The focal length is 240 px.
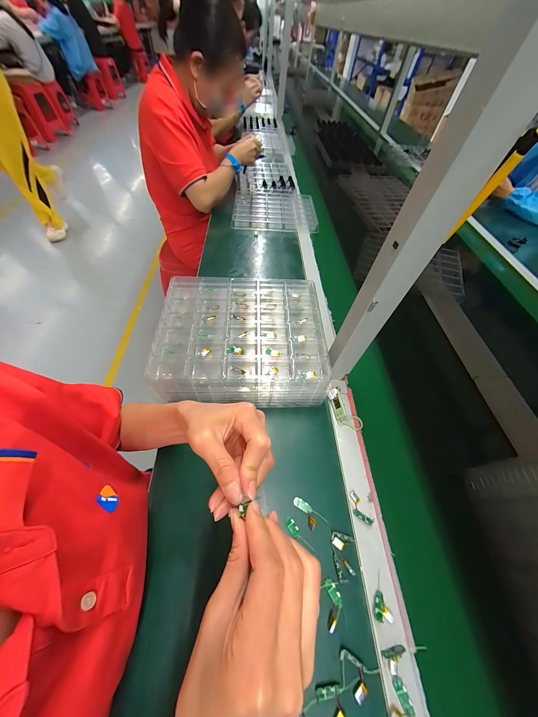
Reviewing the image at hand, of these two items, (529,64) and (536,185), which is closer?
(529,64)

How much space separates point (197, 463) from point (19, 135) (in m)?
2.166

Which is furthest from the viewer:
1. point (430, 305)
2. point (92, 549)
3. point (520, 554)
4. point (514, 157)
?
point (430, 305)

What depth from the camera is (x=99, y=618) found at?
0.206 meters

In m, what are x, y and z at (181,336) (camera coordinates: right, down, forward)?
(-0.159, -0.039, 0.432)

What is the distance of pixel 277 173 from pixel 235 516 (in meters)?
1.203

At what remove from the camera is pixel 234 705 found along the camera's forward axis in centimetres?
11.0

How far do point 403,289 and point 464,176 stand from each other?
0.391ft

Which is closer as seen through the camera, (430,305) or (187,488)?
(187,488)

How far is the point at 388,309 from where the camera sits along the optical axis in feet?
1.065

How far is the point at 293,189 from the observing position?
924 millimetres

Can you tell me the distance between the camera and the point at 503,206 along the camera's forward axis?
103.9 cm

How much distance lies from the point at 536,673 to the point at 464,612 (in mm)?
135

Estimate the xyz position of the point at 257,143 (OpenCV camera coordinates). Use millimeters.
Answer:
(-39, -732, 806)

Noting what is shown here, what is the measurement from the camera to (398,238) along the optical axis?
0.258m

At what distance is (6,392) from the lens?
8.15 inches

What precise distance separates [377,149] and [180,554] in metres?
2.169

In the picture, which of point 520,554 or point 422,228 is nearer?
point 422,228

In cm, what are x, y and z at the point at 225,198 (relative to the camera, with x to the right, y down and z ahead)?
(-14.7, -54.3, 80.7)

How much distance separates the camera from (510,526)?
13.32 inches

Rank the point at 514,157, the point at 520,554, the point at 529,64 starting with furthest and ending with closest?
the point at 520,554 → the point at 514,157 → the point at 529,64

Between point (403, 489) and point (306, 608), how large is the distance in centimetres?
58.1

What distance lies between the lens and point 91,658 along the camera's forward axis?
19.3 cm
